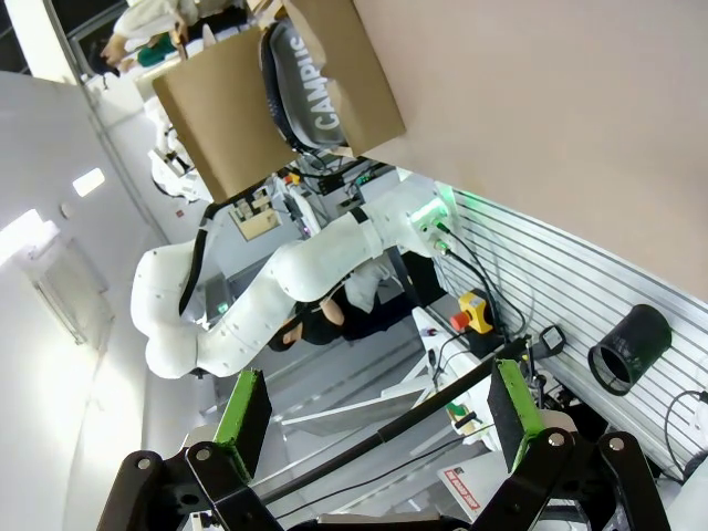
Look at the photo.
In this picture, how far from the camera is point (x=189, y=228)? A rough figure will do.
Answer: 228 in
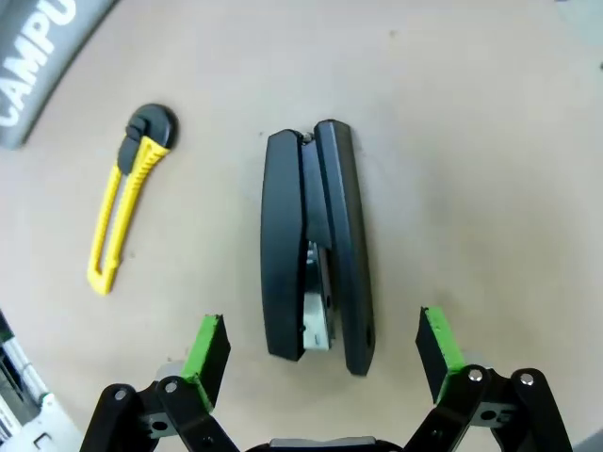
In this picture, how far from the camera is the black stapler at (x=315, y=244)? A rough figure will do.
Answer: 6 in
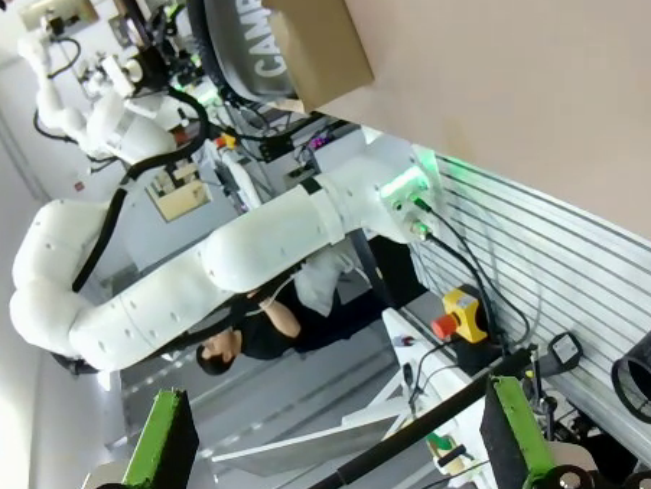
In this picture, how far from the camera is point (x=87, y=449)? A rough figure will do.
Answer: 124 in
